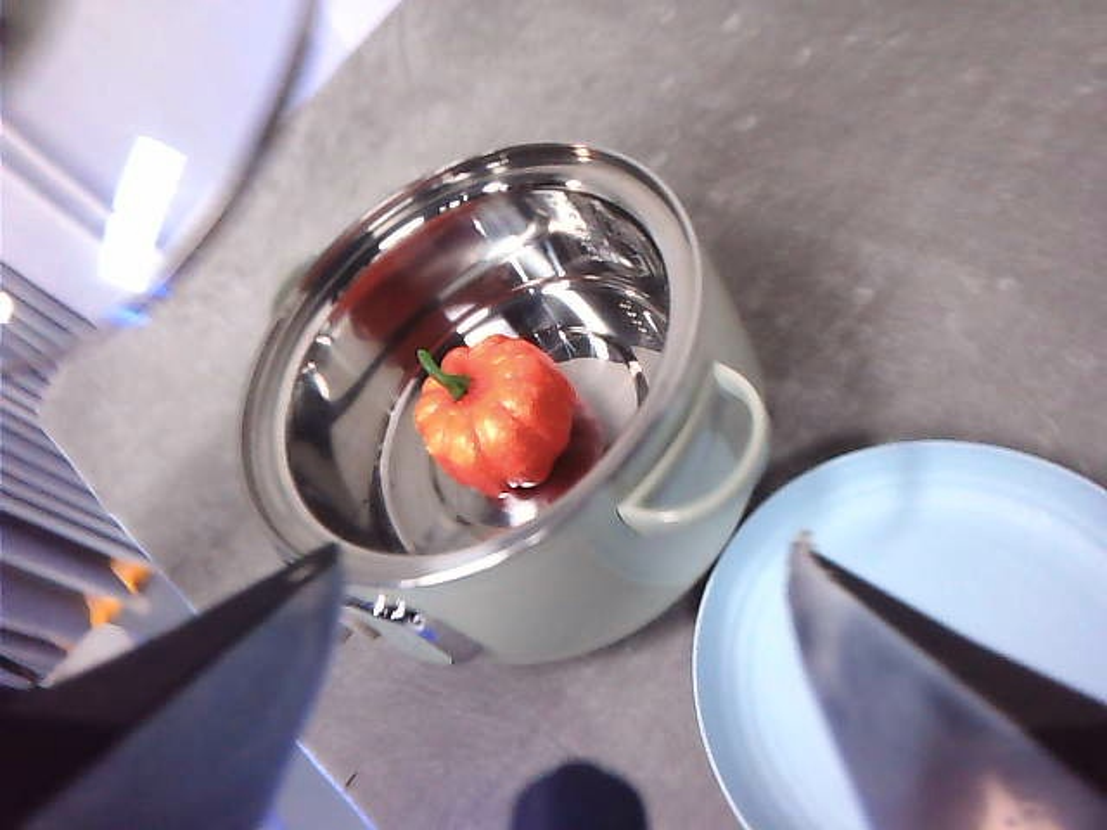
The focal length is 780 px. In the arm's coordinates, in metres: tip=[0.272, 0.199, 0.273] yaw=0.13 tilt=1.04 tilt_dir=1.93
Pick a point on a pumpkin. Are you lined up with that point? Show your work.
Pumpkin: at (495, 412)
Where the gripper would land if lowered vertically: (773, 810)
Gap right in the image ≈ -0.093 m
Gap up in the image ≈ 0.156 m
Image right, in the arm's axes = (cos(yaw), sin(yaw)) = (cos(0.13), sin(0.13)) = (0.992, 0.130)
Image up, in the arm's axes = (-sin(yaw), cos(yaw)) = (-0.130, 0.992)
Move = gap right × image right + gap up × image up = -0.093 × (0.992, 0.130) + 0.156 × (-0.130, 0.992) = (-0.113, 0.143) m
Goal = tip + move = (0.272, 0.199) + (-0.113, 0.143) = (0.159, 0.342) m
Length of the move = √((-0.113)² + 0.143²) = 0.182 m
Lined up (within 0.02 m)? 0.182 ≥ 0.02, so no
